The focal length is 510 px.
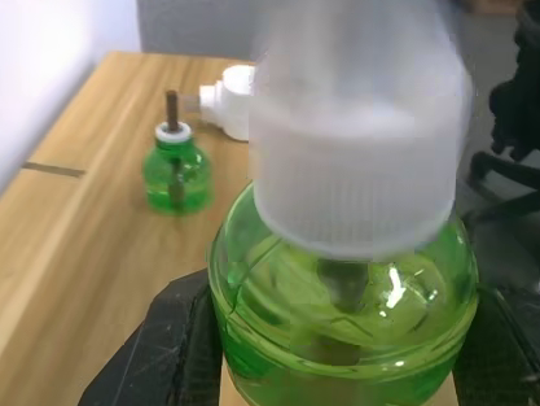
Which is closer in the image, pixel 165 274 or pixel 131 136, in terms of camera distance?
pixel 165 274

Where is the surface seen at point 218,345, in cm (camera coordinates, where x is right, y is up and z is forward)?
(-0.9, -2.3, 8.3)

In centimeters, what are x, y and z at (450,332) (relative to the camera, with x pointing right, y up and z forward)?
(2.6, -1.9, 7.3)

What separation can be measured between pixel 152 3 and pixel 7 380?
21.89 inches

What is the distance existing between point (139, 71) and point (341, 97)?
0.489m

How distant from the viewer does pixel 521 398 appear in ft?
0.210

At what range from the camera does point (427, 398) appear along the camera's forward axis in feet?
0.263

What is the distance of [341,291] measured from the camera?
6.8 centimetres

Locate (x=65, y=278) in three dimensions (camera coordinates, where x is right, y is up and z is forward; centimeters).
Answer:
(-11.6, -4.3, 29.2)

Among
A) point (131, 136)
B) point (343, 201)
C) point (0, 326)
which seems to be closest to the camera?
point (343, 201)

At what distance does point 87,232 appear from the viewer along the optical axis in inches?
12.77

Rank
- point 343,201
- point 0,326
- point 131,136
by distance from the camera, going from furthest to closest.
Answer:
point 131,136, point 0,326, point 343,201

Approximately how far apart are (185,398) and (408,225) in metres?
0.036

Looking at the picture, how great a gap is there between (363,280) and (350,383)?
0.052 feet

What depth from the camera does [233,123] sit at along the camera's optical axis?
389mm

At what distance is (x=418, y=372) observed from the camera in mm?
73

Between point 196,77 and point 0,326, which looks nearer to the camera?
point 0,326

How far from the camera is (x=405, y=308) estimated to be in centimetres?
7.1

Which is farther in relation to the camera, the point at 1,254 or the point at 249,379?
the point at 1,254

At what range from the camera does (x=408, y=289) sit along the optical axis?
0.232 ft

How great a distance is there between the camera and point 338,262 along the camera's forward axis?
66 mm

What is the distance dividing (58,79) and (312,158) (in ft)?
1.396

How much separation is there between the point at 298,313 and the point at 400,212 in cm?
2.0
